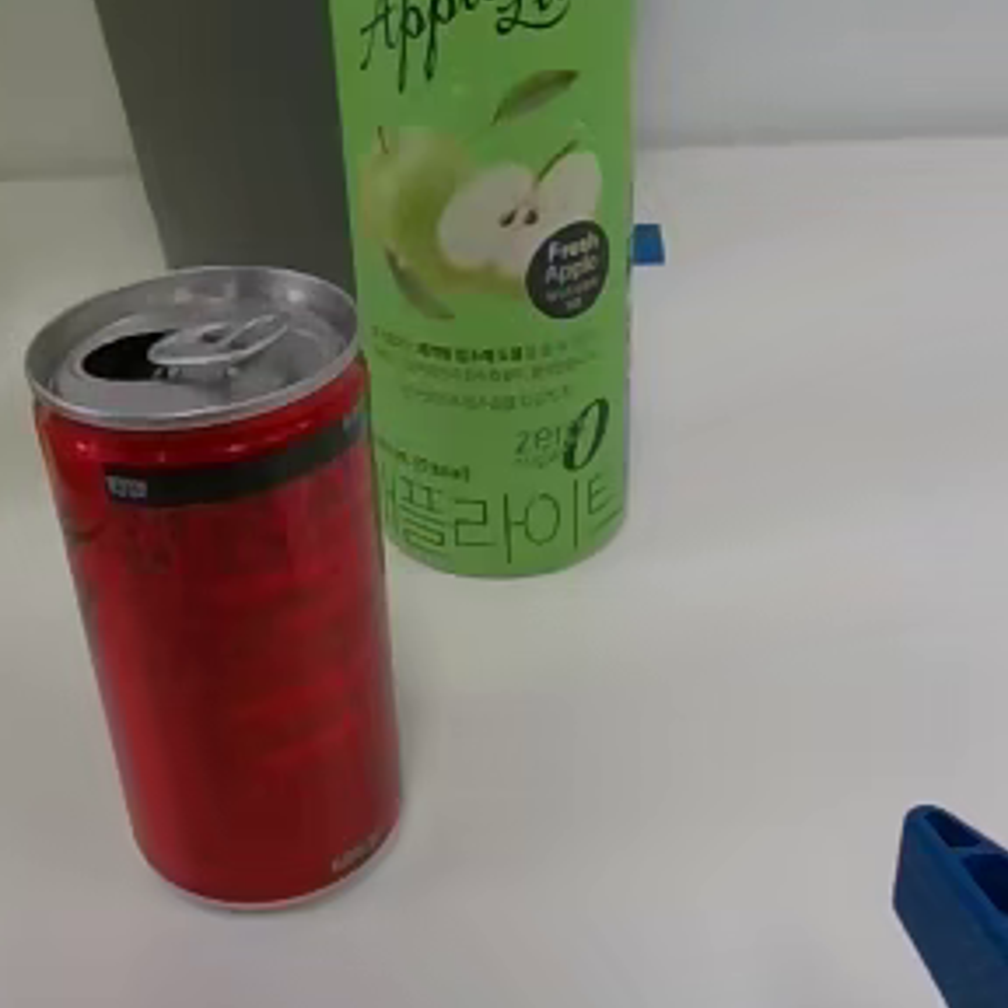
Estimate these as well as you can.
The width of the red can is 50 millimetres.
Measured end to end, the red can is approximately 113 millimetres.
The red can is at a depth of 206 millimetres.
